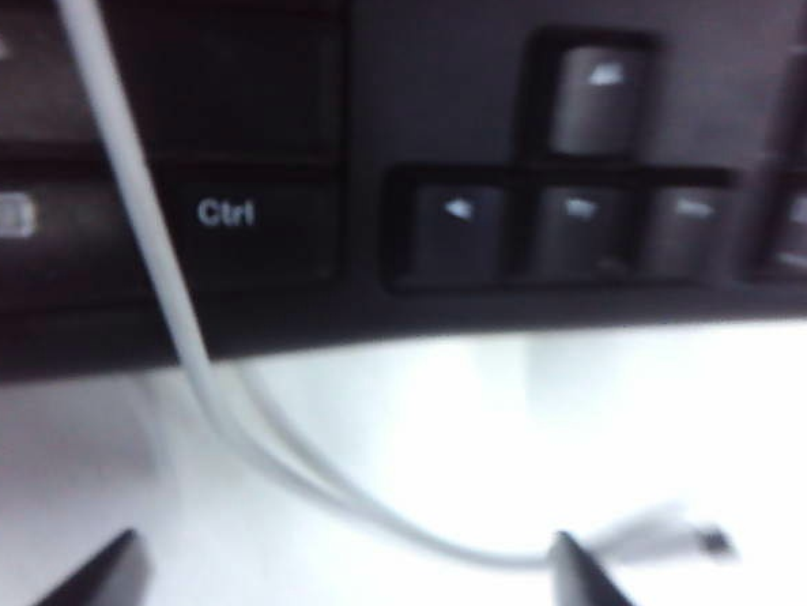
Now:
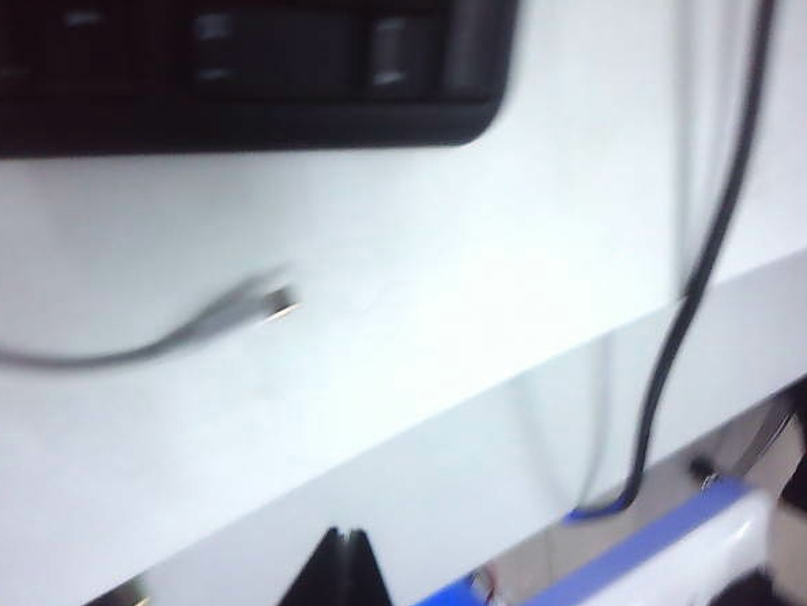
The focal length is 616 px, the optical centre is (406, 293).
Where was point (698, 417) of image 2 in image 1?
out of view
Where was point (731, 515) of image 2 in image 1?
out of view
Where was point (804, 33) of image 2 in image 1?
out of view
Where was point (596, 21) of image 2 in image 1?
out of view
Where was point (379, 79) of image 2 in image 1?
out of view
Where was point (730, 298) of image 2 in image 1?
out of view
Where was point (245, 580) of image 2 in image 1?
out of view
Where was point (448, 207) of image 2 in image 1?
out of view
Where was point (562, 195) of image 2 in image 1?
out of view
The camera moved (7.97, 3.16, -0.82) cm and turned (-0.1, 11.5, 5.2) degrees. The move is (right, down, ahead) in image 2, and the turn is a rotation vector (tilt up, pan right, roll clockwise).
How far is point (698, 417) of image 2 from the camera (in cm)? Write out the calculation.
Same point in image 1: out of view, so can't triangulate
Estimated depth ≈ 34.7 cm
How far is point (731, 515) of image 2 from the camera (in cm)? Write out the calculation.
Same point in image 1: out of view, so can't triangulate
Estimated depth ≈ 41.4 cm
